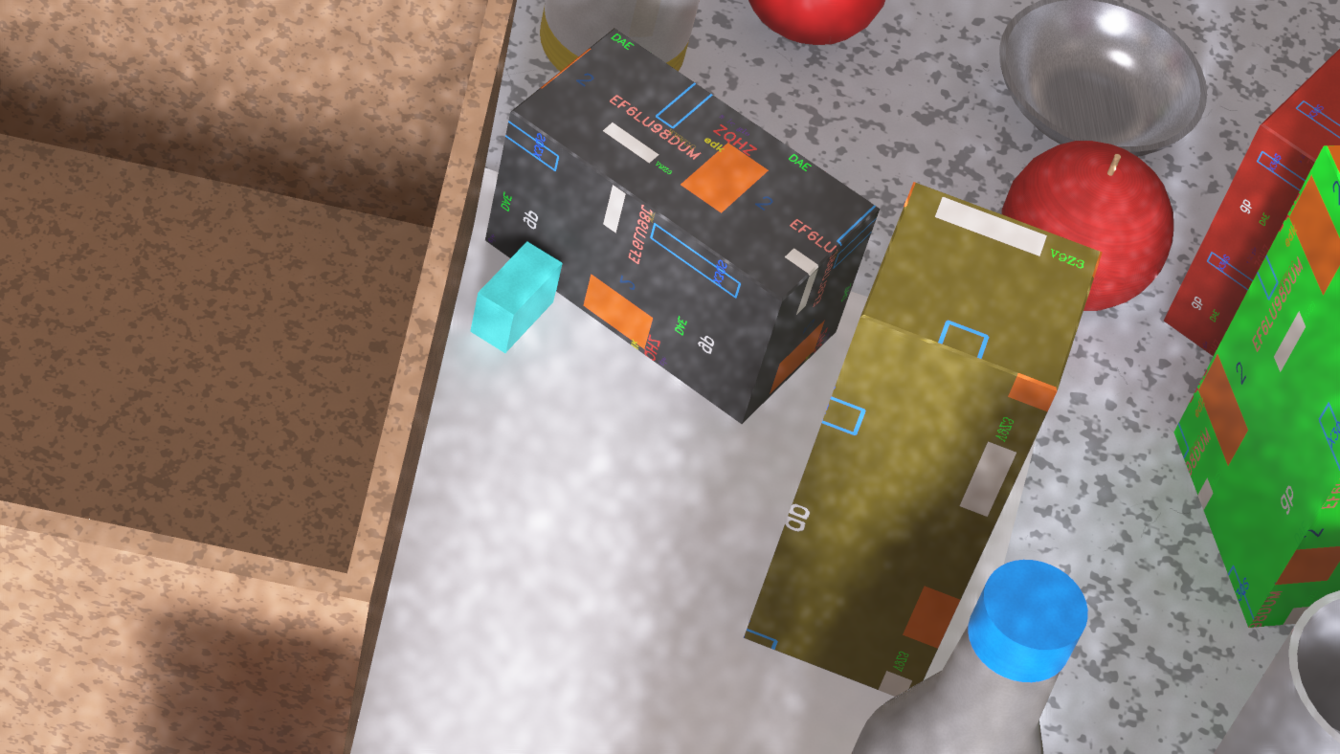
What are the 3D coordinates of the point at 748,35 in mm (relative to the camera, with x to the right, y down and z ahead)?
(34, -148, 1259)

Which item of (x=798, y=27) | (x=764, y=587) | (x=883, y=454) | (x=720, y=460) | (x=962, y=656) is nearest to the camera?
(x=962, y=656)

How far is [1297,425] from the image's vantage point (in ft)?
3.480

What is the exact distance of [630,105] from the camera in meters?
1.109

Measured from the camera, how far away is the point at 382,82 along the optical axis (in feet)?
3.583

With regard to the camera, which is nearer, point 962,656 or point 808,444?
point 962,656

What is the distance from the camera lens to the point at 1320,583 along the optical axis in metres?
1.092

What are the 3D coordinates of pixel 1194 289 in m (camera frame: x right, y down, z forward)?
(0.213, -0.036, 1.176)

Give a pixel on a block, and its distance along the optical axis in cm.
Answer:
(516,297), 111.0 cm

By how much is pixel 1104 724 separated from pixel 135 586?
392mm

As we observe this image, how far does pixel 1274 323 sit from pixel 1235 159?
0.683 ft

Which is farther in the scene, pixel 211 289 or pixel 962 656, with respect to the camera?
pixel 211 289

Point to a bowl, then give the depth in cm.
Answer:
(1102, 75), 127.8 cm

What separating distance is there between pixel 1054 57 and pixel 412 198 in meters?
0.312

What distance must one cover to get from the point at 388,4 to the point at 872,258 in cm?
24.5

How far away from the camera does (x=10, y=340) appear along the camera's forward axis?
108.1 centimetres

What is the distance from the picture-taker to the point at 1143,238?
1.151 metres

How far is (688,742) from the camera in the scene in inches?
40.55

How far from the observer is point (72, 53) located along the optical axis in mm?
1102
